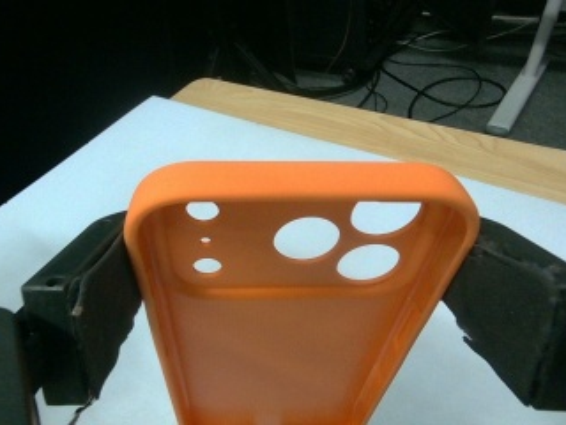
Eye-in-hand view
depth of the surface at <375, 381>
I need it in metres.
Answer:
Close to 0.127 m.
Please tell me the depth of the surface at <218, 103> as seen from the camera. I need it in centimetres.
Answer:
The surface at <218, 103> sits about 54.7 cm away.
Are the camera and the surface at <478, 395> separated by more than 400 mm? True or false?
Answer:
false
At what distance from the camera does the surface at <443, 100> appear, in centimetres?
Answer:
It's 153.6 cm away.
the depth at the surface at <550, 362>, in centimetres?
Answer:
6.8 cm from the camera.
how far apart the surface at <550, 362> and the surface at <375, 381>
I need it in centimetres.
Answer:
Best guess: 6.7 cm.
